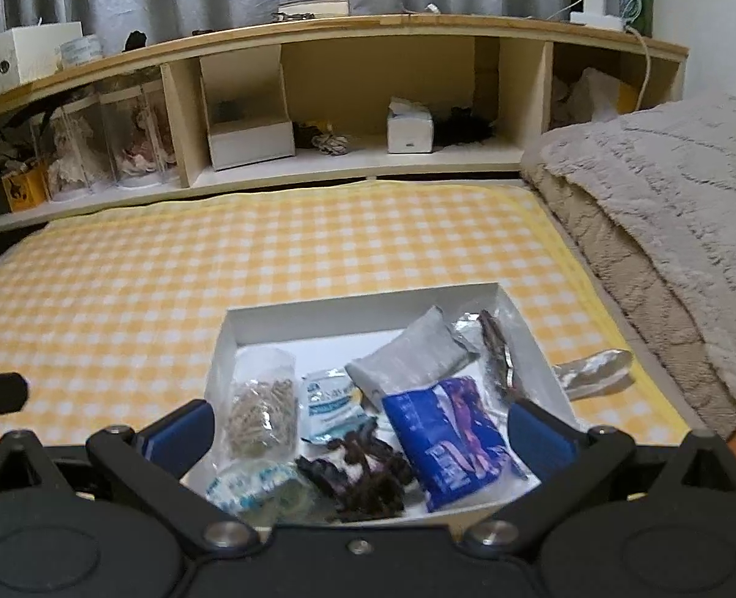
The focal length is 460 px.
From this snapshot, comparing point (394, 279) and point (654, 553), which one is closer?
point (654, 553)

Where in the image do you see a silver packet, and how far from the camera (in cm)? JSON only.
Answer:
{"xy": [593, 366], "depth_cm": 43.9}

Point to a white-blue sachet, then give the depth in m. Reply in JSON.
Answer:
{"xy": [330, 404], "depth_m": 0.429}

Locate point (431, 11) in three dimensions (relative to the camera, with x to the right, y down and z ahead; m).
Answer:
(0.134, -0.601, 0.809)

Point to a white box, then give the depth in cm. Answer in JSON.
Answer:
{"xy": [330, 310], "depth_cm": 51.1}

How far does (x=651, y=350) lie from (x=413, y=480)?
0.356 meters

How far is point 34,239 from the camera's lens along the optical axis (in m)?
0.732

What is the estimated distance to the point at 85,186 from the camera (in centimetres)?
85.0

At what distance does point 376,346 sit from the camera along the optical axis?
1.664ft

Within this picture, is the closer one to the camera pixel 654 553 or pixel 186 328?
pixel 654 553

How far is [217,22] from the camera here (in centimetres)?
89.2

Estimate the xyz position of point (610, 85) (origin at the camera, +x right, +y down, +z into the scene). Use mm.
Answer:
(556, -484, 851)

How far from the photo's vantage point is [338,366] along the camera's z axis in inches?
19.09

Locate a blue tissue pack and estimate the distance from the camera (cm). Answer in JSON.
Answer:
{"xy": [447, 440], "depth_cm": 31.9}

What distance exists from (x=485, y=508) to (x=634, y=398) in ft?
0.794

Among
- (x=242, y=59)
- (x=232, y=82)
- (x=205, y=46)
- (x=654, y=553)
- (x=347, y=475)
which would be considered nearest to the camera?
(x=654, y=553)

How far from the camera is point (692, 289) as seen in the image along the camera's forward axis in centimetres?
41.3

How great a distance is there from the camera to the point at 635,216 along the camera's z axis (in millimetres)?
499

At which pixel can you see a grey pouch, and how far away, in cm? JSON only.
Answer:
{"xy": [407, 360], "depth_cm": 44.6}

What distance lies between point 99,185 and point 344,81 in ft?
1.975

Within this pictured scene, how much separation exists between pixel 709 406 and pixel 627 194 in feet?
0.947

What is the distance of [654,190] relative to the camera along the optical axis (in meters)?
0.475
